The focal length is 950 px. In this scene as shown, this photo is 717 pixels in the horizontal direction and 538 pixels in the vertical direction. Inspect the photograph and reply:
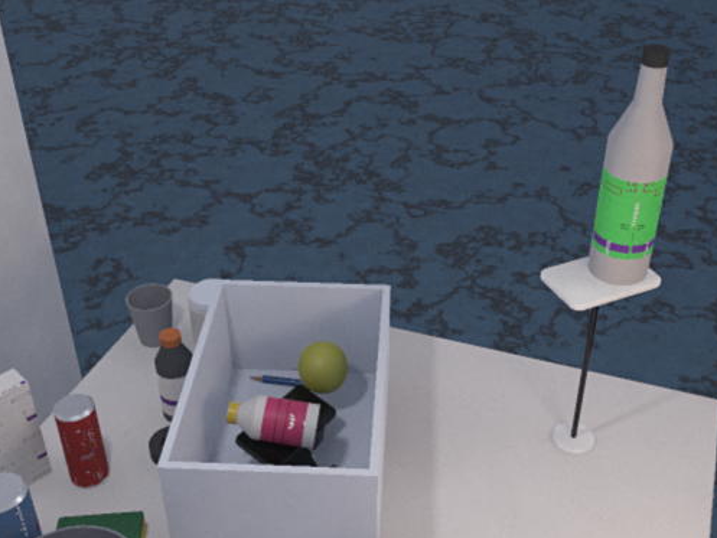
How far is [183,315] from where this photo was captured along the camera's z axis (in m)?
1.641

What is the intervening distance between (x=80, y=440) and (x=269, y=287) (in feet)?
1.135

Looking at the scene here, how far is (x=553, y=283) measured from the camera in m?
1.205

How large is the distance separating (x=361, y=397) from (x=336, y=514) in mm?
329

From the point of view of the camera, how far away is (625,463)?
1348 mm

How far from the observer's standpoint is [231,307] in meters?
1.450

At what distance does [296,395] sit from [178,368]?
17.4cm

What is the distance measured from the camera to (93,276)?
284.1 cm

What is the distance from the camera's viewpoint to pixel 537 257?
290.6 centimetres

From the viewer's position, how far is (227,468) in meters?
1.121

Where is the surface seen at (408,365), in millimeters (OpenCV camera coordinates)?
(82, 156, 1527)

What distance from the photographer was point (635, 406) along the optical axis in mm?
1445

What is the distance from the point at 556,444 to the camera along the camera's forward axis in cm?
137.4

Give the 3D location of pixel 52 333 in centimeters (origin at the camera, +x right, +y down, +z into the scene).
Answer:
(-60.0, 12.8, 187.6)

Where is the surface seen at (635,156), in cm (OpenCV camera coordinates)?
(32.2, -13.1, 109.6)
